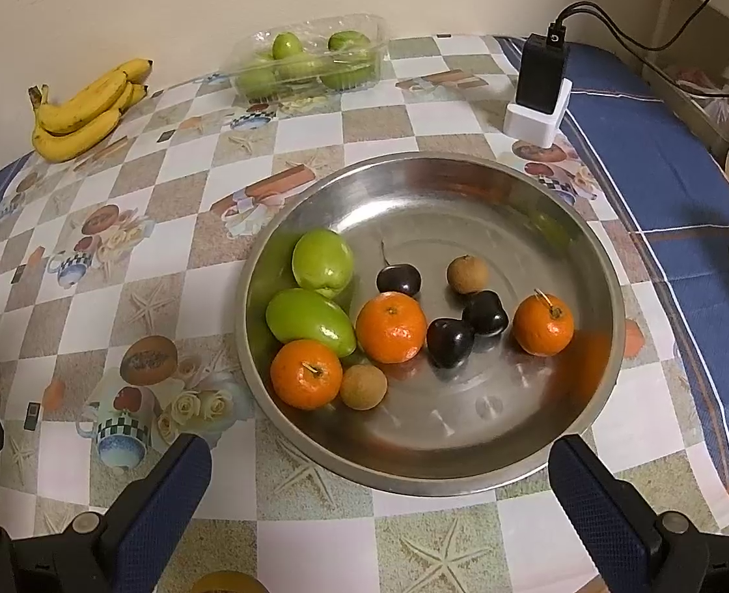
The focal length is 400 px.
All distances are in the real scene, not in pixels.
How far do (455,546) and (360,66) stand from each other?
43.3 centimetres

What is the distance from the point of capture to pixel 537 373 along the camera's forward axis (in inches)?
8.76

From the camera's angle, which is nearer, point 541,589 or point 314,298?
point 541,589

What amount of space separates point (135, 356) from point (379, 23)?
451mm

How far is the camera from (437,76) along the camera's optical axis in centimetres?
41.5

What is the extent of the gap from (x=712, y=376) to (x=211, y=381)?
350 mm

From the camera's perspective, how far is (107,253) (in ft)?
1.067

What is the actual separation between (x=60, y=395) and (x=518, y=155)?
44.5 centimetres

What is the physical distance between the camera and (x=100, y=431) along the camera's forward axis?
0.230 meters

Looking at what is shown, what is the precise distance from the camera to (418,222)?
0.292 metres

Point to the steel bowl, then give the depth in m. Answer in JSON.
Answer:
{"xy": [516, 214], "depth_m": 0.276}

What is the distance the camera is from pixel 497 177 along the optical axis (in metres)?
0.276

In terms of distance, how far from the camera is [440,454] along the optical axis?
0.667 ft

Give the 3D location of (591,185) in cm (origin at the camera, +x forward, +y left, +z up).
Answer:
(30.2, -19.8, 10.1)

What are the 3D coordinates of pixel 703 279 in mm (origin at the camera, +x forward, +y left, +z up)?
(240, -277, 19)

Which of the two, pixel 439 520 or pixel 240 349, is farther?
pixel 240 349

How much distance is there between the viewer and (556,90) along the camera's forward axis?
291mm

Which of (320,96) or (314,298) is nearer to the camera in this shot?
(314,298)
